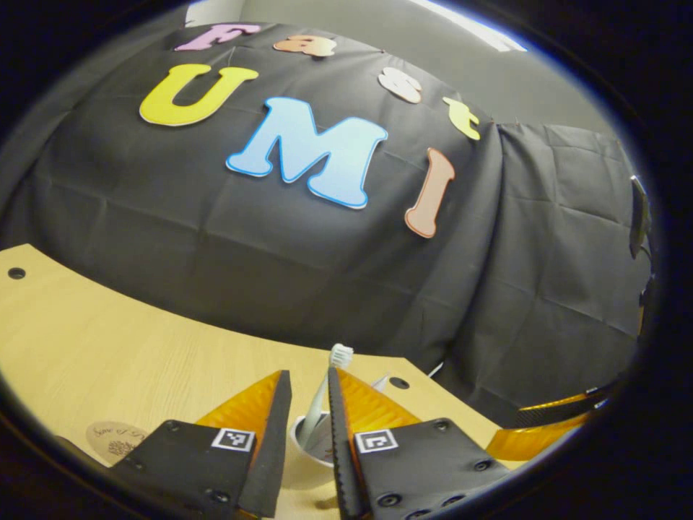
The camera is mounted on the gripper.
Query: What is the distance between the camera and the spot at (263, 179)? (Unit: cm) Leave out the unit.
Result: 52.8
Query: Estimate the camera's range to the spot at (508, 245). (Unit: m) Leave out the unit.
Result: 0.749
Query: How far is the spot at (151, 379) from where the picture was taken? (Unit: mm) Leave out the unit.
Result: 185
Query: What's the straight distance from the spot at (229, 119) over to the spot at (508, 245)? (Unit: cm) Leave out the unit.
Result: 106.7
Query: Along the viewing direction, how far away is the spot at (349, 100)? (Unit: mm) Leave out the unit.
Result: 600
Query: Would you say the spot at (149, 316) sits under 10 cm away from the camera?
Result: no
